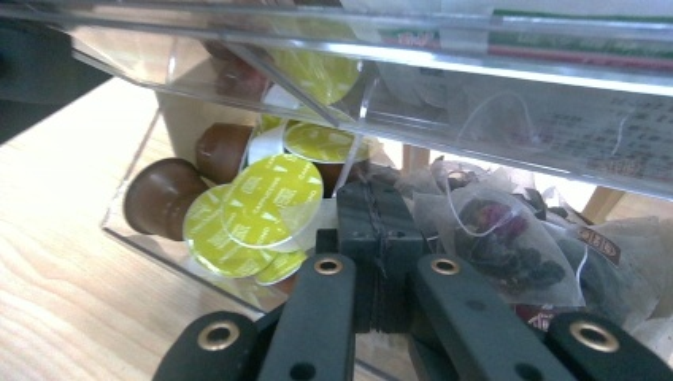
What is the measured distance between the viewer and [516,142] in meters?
0.107

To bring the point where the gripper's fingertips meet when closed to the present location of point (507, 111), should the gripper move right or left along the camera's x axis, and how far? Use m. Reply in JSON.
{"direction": "right", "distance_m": 0.038}

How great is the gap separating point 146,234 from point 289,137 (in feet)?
0.345

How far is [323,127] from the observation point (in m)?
0.197

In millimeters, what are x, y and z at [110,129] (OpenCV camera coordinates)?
(-276, -74, 420)

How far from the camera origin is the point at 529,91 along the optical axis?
0.268 feet

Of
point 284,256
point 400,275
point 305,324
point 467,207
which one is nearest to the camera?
point 305,324

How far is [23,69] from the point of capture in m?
0.113

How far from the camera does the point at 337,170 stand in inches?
6.82

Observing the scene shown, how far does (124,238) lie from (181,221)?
0.137 m

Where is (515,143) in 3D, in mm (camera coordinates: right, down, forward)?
(57, -15, 109)

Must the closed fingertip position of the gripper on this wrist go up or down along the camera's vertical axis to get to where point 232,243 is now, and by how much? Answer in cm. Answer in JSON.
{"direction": "down", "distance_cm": 2.2}

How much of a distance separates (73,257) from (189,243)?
18.1cm

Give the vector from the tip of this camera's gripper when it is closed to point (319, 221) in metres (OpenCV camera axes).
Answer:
(-0.016, 0.008, 0.042)

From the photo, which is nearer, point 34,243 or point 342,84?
point 342,84

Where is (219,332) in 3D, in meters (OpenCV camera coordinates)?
(-0.018, 0.022, 0.052)

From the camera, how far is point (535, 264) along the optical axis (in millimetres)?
130

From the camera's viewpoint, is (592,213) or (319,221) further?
(592,213)

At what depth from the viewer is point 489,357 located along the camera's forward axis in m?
0.047

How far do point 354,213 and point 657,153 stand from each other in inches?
2.99

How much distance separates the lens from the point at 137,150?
38.0 centimetres

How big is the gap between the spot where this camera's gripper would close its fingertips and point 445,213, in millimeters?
42

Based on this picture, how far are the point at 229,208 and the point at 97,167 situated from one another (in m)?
0.283

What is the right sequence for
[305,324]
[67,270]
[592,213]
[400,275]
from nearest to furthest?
1. [305,324]
2. [400,275]
3. [592,213]
4. [67,270]

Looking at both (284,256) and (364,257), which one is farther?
(284,256)

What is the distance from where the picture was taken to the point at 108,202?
327mm

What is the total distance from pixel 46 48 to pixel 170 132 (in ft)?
0.333
